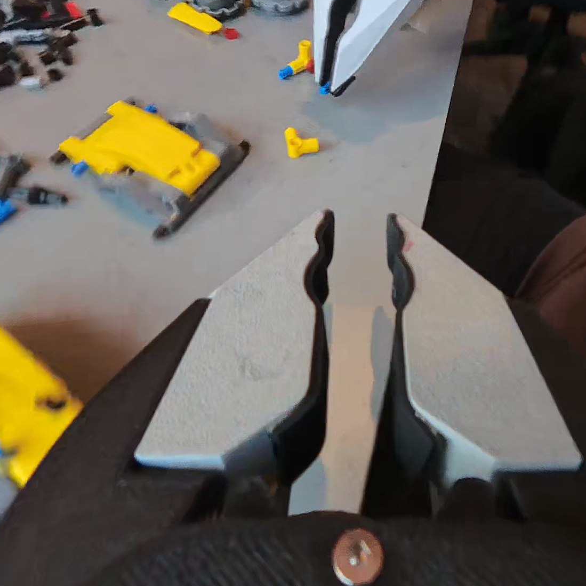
Distance of the spot at pixel 514,138 from the lens? Roughly is fine. -> Seen from the camera, the spot at pixel 514,138 lies at a depth of 68 cm.
Is the spot at pixel 39,351 nearer the camera than the spot at pixel 74,579 is? True or false? -> false
What's the camera depth reading for the spot at pixel 492,245? Roughly is fine. -> The scene depth at the spot at pixel 492,245 is 29 cm.
Depth-wise, which is further back, the spot at pixel 23,582 or the spot at pixel 13,467? -> Of the two, the spot at pixel 23,582 and the spot at pixel 13,467, the farther is the spot at pixel 13,467.
What's the depth to the spot at pixel 223,89? Roughly is fine. -> Relative to the camera, the spot at pixel 223,89 sits at a depth of 26 cm.
